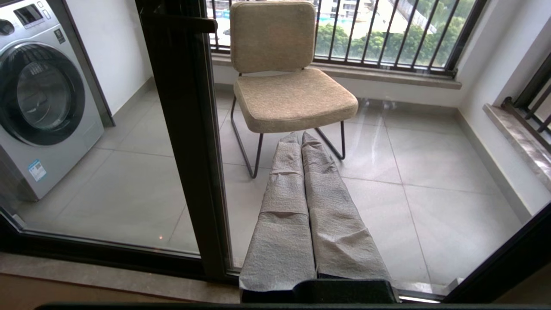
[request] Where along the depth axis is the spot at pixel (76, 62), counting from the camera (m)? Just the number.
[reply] 1.456
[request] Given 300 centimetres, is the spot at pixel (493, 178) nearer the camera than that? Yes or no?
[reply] Yes.
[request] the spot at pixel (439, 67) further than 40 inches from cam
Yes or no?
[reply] Yes.
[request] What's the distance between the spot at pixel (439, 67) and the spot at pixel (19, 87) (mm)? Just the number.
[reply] 2455
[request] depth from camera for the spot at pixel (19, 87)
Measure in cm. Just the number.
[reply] 117.7
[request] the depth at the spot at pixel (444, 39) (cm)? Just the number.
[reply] 187.3
